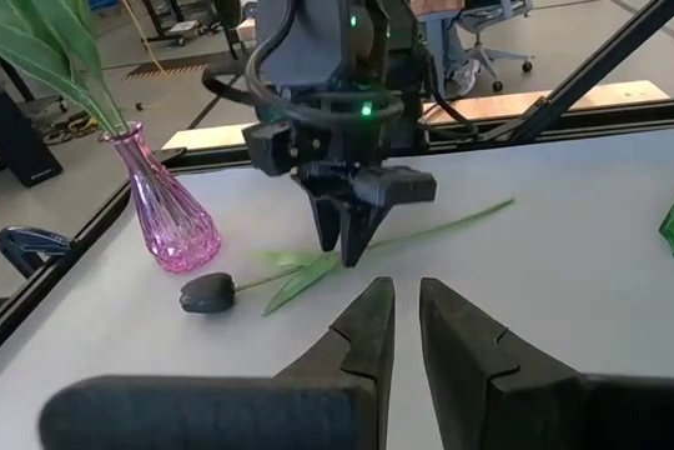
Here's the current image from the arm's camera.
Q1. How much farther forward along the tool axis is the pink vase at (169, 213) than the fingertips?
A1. 26.8 cm

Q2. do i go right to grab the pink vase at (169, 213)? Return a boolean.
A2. false

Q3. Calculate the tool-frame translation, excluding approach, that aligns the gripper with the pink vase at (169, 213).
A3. left by 20.5 cm / down by 6.2 cm

